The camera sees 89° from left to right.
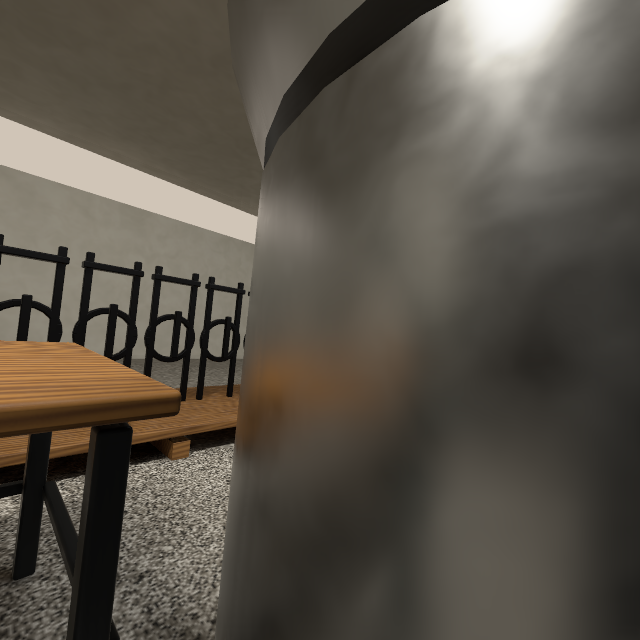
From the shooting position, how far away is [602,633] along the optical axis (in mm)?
138

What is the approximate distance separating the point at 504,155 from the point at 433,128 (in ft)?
0.164

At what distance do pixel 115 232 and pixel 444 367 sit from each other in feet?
25.703

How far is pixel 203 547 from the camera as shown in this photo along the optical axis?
1370 millimetres

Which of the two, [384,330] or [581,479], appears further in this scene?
[384,330]

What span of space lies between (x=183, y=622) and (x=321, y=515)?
1.213 m

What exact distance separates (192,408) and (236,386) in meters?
1.112

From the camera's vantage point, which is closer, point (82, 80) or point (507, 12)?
point (507, 12)

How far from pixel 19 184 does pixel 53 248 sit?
3.636ft

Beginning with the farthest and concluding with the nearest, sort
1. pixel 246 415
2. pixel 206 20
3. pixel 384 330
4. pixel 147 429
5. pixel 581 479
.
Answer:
1. pixel 206 20
2. pixel 147 429
3. pixel 246 415
4. pixel 384 330
5. pixel 581 479

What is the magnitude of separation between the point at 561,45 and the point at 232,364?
3.277 m

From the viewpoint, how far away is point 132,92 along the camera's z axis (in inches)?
177.82

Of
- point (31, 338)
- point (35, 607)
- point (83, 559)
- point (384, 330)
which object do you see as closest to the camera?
point (384, 330)

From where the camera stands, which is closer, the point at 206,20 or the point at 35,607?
the point at 35,607

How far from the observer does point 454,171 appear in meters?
0.192

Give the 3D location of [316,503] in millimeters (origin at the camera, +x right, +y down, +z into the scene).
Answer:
(-3, 140, 245)

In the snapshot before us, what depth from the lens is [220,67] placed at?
3.924 metres

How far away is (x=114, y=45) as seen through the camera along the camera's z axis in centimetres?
374.8

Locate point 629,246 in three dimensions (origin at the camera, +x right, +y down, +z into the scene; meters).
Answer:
(0.138, -0.033, 0.144)

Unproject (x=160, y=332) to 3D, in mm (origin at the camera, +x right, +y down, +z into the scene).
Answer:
(-3599, 282, 7254)

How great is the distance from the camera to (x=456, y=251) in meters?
0.187

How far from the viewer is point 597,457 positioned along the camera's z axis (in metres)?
0.143

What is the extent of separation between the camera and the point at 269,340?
33.4 centimetres
